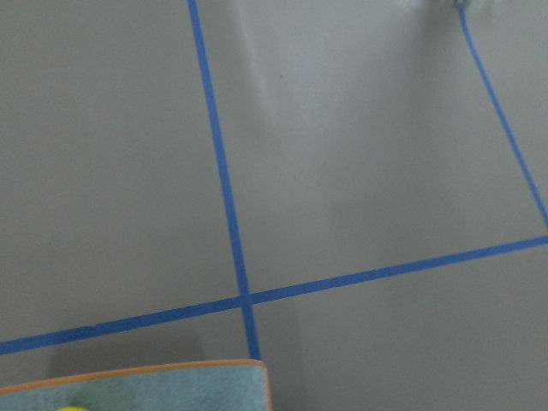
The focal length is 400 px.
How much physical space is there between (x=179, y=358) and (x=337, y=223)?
8.23 inches

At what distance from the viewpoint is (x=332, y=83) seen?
497 millimetres

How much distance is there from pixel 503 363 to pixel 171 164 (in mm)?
412

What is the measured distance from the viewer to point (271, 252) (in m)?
0.404

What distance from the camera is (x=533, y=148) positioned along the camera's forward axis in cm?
54.5

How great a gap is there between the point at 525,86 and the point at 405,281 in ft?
1.239

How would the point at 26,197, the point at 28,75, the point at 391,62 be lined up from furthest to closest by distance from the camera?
the point at 391,62
the point at 28,75
the point at 26,197

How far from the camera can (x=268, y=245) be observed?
406 millimetres

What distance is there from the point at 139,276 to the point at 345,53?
0.374 m

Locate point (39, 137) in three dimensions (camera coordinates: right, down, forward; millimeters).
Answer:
(-228, -68, 385)

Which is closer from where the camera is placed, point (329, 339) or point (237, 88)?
point (329, 339)

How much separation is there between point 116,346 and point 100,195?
5.51 inches

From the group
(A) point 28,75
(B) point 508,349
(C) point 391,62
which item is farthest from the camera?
(C) point 391,62

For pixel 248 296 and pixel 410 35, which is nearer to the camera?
pixel 248 296

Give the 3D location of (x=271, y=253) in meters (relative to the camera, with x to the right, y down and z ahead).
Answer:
(-0.002, 0.047, 0.403)

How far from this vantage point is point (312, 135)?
1.519 feet

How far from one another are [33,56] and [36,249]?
207 millimetres

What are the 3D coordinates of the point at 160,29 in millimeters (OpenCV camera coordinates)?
(-132, -207, 461)

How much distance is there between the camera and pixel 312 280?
0.405 metres

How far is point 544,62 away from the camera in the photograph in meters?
0.615

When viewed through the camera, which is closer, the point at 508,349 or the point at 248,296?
the point at 248,296

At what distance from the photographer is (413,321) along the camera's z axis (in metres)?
0.416

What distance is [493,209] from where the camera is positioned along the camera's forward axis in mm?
493
